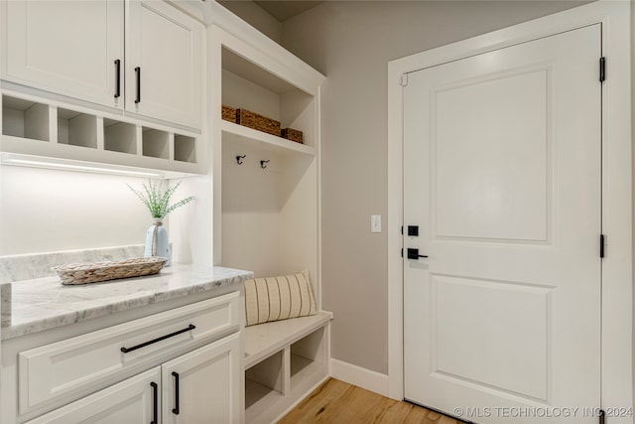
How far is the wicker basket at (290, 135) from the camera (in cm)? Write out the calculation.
Opposite edges: (280, 131), (303, 138)
Real size: about 16.8 cm
Size in the image = sqrt((303 - 280)^2 + (138 - 131)^2) = 24 px
Focal length: about 320 px
Depth = focal length * real size / size in the image = 320 * 16.8 / 24 = 224.0 cm
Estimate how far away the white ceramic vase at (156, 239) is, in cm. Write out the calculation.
Opposite edges: (156, 219), (169, 265)
Real size: about 23.6 cm
Size in the image = sqrt((169 - 156)^2 + (265 - 219)^2) = 48 px
Depth = focal length * real size / size in the image = 320 * 23.6 / 48 = 157.3 cm
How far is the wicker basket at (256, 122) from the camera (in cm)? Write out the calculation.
Opposite edges: (236, 114), (281, 130)
Real size: about 29.5 cm
Size in the image = sqrt((281 - 236)^2 + (130 - 114)^2) = 48 px
Depth = focal length * real size / size in the image = 320 * 29.5 / 48 = 196.7 cm
